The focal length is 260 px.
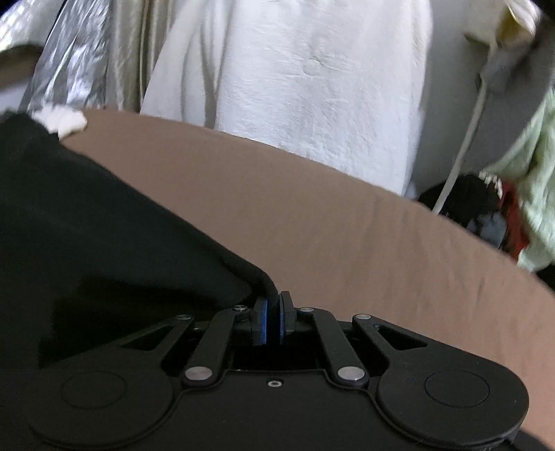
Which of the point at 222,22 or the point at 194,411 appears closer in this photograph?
the point at 194,411

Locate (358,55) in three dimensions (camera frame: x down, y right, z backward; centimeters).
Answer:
(-45.5, 21.8, -48.7)

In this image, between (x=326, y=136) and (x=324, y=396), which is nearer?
(x=324, y=396)

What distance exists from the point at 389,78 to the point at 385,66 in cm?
3.6

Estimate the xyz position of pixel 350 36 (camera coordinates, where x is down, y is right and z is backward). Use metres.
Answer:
(-0.506, 0.198, -0.466)

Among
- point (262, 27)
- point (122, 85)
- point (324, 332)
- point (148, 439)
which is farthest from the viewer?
point (122, 85)

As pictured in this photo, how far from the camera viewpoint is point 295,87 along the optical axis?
55.2 cm

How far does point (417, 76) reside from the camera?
490mm

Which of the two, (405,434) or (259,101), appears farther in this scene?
(259,101)

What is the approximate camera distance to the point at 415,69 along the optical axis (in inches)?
18.91

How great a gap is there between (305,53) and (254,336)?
65.3 centimetres

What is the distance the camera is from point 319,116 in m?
0.574

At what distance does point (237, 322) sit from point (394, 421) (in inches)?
2.71

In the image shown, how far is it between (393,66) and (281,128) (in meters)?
0.348

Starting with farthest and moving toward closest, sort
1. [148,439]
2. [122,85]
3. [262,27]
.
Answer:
[122,85] → [262,27] → [148,439]

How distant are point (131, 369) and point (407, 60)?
2.465 ft

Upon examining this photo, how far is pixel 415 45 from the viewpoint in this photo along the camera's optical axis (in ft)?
1.454

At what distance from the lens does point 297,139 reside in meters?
0.609

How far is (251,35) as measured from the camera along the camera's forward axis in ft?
1.653

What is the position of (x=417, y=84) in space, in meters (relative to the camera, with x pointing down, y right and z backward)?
(-0.407, 0.388, -0.503)

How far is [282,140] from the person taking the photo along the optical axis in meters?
0.616

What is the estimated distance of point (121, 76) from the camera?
830mm
